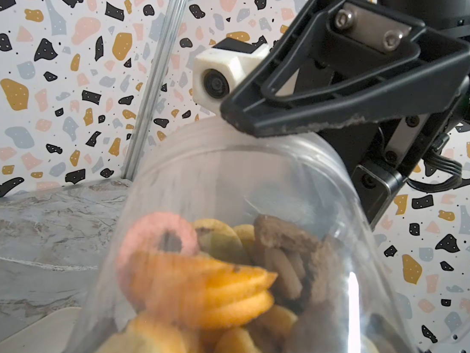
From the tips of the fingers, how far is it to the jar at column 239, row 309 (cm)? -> 4 cm.
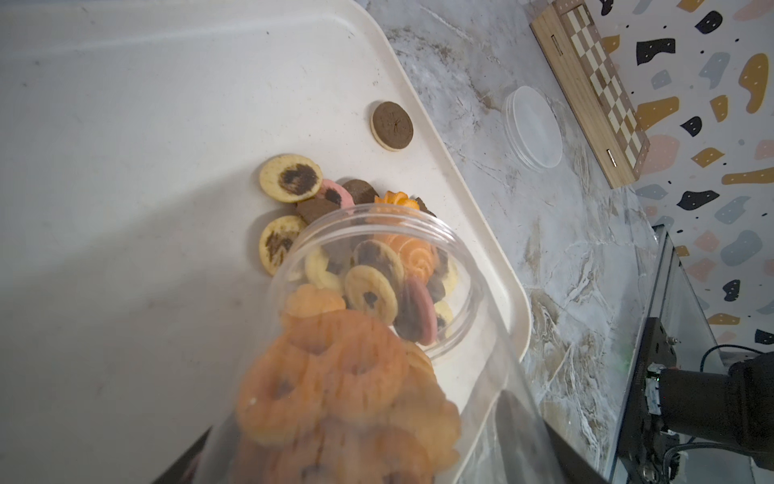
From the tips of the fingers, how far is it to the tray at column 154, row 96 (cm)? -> 15 cm.
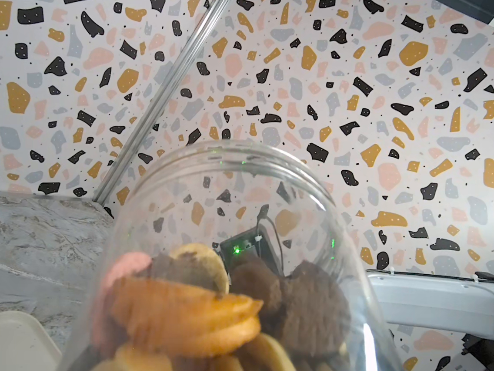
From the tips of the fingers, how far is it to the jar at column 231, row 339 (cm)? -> 4 cm.
